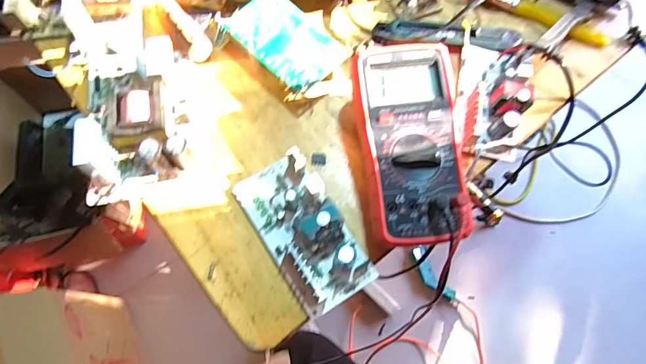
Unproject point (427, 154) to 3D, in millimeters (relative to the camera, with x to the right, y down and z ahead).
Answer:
(93, -24, 364)

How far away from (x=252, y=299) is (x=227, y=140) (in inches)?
6.39

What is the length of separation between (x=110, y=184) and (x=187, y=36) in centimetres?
17.5

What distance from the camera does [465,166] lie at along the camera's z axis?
0.415 m

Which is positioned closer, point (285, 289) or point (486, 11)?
point (285, 289)

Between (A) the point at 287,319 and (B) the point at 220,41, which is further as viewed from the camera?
(B) the point at 220,41

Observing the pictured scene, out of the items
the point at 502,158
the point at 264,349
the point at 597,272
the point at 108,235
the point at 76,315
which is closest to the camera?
the point at 264,349

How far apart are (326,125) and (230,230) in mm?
146

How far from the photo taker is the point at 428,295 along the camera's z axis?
896 millimetres

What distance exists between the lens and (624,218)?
0.970 m

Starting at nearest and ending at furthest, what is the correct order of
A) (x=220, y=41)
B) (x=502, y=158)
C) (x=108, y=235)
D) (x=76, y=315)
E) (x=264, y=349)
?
(x=264, y=349), (x=502, y=158), (x=220, y=41), (x=76, y=315), (x=108, y=235)

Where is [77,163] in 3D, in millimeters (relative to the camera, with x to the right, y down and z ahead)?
(-211, -16, 352)

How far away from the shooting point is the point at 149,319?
2.990 ft

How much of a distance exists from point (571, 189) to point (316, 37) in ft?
2.659

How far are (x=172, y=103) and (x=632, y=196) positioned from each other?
107.4 cm

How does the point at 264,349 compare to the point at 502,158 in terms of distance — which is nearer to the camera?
the point at 264,349

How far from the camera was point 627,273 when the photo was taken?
0.928m

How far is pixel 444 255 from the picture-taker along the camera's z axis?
2.985 ft

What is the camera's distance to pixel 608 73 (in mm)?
1076

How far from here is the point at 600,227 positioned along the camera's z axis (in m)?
0.962

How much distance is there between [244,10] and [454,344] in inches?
30.04

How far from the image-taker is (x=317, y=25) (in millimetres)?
448

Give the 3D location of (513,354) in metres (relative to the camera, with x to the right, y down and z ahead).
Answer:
(0.402, 0.363, 0.864)
